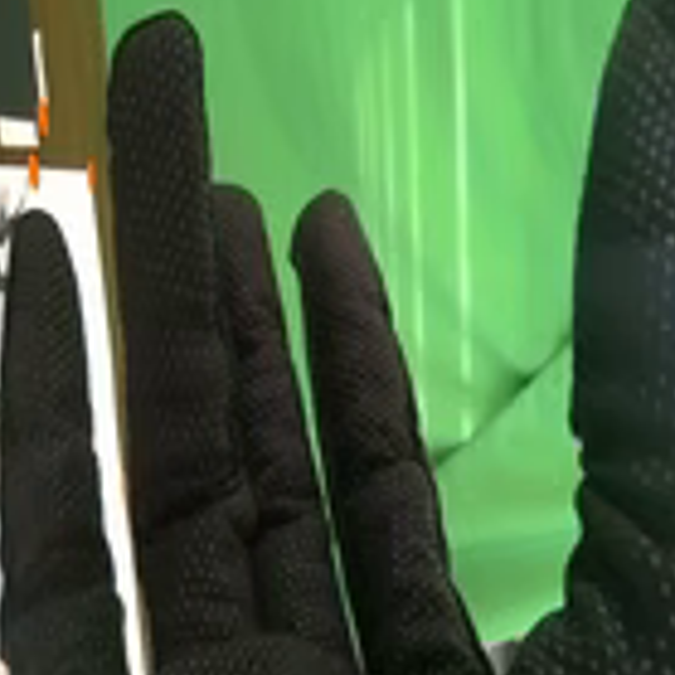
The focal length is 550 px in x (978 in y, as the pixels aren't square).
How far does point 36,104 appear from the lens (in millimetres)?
316

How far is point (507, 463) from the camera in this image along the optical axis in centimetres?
120.5

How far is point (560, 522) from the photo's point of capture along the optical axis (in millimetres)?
1212

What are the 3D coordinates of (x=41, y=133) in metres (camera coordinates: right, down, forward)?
(-0.179, -0.070, 0.321)

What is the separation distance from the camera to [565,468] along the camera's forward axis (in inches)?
47.52

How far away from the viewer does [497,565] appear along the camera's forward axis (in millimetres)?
1205

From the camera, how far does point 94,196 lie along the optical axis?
389mm

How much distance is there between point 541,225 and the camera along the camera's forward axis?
1.156m

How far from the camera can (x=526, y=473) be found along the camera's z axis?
1214 mm

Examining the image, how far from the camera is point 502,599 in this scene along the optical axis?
1205 mm
